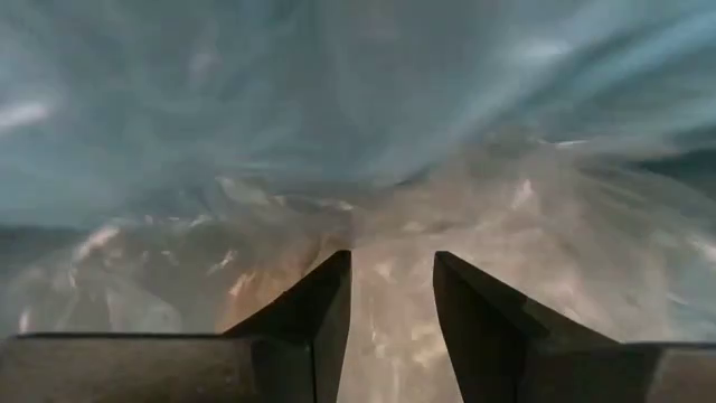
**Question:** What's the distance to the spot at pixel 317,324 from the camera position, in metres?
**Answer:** 0.064m

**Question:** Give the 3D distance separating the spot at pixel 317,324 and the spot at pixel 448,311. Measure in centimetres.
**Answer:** 4.1cm

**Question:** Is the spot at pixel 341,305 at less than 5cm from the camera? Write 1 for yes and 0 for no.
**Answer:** 0

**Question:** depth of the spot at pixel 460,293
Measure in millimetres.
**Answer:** 84mm

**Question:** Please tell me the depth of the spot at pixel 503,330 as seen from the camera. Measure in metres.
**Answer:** 0.064m

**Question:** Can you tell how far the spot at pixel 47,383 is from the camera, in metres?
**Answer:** 0.036m

